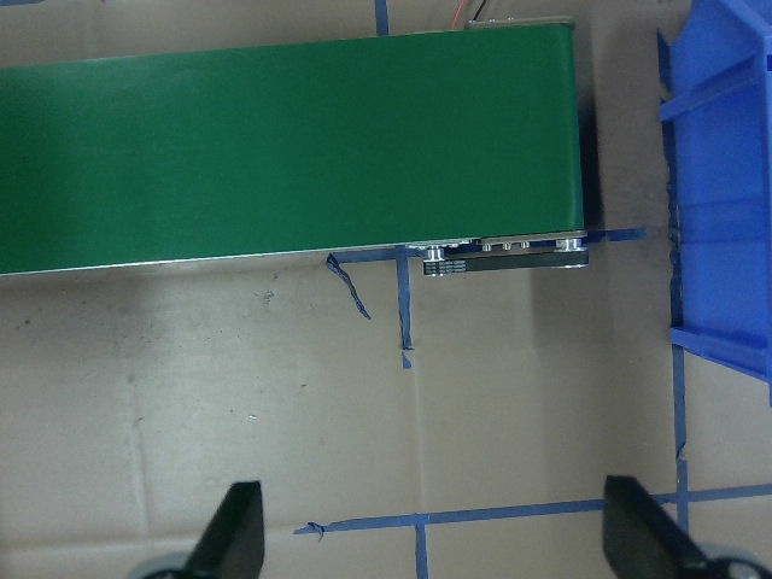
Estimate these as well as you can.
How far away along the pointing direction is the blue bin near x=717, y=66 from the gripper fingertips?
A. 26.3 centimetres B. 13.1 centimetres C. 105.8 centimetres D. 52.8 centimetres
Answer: A
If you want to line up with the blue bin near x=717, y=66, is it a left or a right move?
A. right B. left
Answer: A
